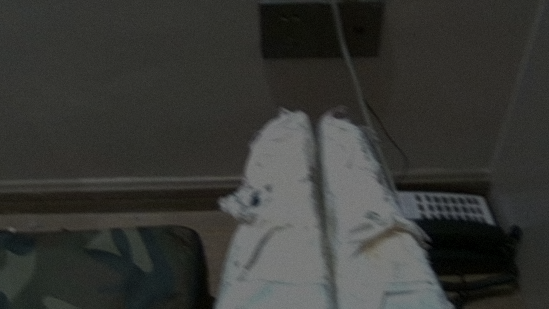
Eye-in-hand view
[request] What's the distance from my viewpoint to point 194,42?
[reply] 822 mm
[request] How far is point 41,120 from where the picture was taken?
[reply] 916 mm
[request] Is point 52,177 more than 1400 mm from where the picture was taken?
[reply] no
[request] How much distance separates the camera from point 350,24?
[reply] 798 mm
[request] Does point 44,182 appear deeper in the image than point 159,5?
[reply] yes
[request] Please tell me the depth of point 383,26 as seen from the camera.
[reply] 809 mm
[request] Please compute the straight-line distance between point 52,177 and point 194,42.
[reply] 403 mm
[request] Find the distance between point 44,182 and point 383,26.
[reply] 666 mm
